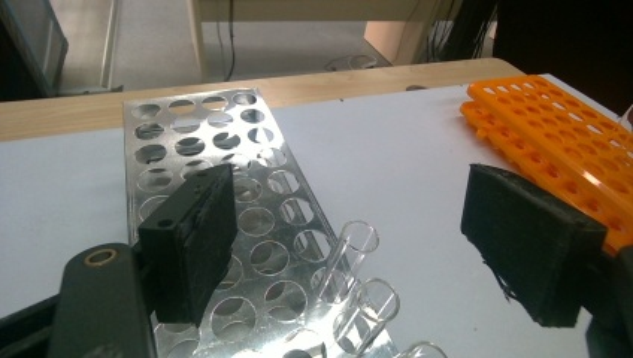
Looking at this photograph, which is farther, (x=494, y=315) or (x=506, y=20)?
(x=506, y=20)

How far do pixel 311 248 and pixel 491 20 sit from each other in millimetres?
1541

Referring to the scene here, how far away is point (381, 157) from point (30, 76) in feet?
4.375

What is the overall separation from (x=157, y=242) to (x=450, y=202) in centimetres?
28.9

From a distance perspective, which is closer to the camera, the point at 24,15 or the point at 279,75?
the point at 24,15

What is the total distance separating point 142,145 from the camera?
0.206 meters

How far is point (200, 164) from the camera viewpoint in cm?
20.0

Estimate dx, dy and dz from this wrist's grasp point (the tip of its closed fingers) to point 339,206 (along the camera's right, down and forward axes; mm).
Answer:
(11, 22, 175)

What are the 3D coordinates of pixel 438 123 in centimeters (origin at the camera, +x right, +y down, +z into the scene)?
(15.0, -6.9, 39.7)

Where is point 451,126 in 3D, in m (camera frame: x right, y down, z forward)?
(0.166, -0.066, 0.397)

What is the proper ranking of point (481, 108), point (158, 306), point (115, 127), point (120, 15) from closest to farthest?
point (158, 306), point (115, 127), point (481, 108), point (120, 15)

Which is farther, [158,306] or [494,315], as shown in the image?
[494,315]

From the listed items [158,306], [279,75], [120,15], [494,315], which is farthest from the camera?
[120,15]

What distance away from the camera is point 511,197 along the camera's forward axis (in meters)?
0.080

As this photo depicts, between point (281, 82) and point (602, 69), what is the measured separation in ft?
3.580

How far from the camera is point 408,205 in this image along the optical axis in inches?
11.72

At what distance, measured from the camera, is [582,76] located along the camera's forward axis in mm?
1049

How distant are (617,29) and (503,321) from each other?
3.787 ft

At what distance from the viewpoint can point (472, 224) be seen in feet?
0.310

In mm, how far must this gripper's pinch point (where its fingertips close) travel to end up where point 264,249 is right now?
72

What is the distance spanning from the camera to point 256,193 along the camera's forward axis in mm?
189

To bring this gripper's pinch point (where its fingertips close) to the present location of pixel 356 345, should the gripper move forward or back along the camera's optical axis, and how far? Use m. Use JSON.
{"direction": "forward", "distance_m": 0.027}

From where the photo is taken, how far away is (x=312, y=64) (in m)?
1.891

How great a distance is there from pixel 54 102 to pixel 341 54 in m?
1.870

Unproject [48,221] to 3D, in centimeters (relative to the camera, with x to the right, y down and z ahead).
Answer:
(-20.2, 3.2, 24.2)

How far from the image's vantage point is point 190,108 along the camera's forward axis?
0.243 m

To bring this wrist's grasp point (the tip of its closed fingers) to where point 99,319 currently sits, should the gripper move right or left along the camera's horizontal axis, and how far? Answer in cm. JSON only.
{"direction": "left", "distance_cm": 4.3}
